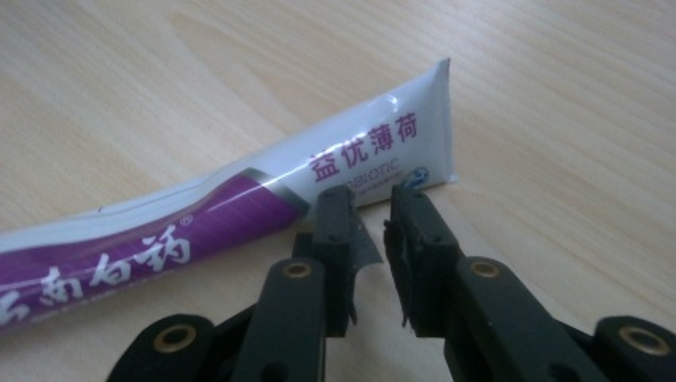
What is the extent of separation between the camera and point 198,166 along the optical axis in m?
0.132

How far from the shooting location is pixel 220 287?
0.382ft

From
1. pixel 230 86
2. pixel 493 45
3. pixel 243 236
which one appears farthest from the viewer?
pixel 493 45

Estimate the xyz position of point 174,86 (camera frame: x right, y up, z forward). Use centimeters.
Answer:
(-6.8, 4.4, 14.5)

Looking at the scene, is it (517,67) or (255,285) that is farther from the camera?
(517,67)

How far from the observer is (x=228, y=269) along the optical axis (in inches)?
4.68

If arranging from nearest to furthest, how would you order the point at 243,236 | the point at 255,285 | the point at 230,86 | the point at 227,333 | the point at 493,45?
the point at 227,333
the point at 243,236
the point at 255,285
the point at 230,86
the point at 493,45

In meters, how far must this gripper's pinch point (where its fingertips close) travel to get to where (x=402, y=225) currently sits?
0.029

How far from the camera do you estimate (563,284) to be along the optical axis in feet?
0.411

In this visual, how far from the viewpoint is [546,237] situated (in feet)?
0.430

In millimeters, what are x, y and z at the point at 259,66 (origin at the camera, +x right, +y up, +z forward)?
(-34, 55, 152)

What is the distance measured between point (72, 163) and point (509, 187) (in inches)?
6.65

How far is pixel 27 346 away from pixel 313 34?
157 mm

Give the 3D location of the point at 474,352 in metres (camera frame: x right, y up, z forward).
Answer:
(0.026, -0.030, 0.064)

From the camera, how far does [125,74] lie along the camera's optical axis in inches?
5.73

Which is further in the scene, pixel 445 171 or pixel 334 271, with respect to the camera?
pixel 445 171

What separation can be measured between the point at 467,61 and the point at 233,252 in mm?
133

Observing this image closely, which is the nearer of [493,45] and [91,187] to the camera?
[91,187]

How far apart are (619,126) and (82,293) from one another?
21.0cm

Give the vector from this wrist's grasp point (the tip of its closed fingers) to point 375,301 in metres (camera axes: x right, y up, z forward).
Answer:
(0.004, -0.031, 0.006)

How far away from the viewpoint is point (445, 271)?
7.2 centimetres

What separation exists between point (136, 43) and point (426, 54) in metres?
0.130

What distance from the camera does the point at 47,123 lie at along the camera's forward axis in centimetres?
13.5

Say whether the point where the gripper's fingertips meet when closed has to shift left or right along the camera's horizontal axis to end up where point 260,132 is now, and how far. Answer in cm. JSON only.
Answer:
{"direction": "left", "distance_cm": 4.0}

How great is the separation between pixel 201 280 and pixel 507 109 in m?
0.142

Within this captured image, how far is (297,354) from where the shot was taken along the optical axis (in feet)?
0.164

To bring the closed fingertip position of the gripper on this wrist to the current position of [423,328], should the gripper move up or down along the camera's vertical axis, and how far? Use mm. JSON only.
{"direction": "down", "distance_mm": 24}
